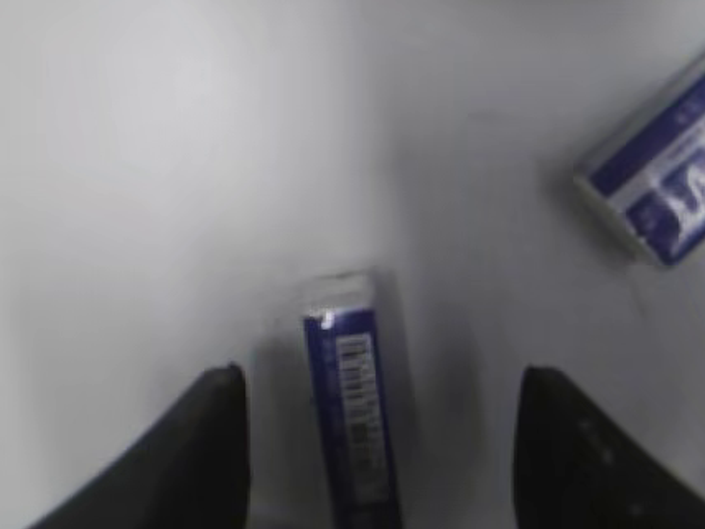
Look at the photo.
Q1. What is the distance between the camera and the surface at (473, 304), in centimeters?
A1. Approx. 13.9 cm.

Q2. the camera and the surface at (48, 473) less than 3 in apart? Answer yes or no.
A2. No.

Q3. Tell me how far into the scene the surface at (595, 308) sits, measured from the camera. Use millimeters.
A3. Approx. 139 mm.

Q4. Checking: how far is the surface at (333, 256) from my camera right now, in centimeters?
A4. Approx. 13.8 cm.

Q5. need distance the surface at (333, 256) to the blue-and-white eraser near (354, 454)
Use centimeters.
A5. Approx. 3.3 cm.

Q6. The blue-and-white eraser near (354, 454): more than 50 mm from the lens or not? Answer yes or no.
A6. Yes.

